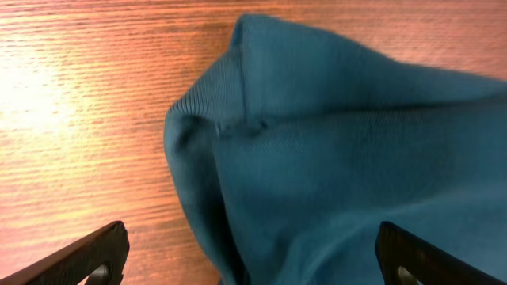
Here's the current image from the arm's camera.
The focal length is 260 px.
Query: Tell me the end-effector-frame translation to the blue fabric at <329, 139>.
Result: right: 4.3 cm, then up: 1.0 cm, then forward: 6.0 cm
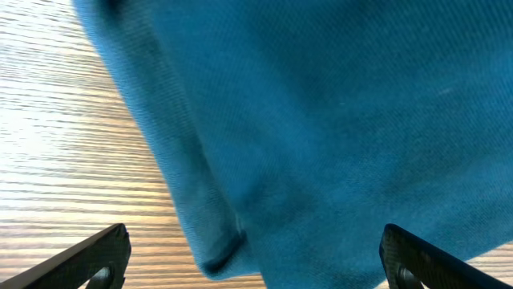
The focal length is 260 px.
Query: Tell me the end-effector-frame translation to the blue fabric at <321, 107>.
Result: right: 2.9 cm, then up: 3.7 cm, then forward: 3.8 cm
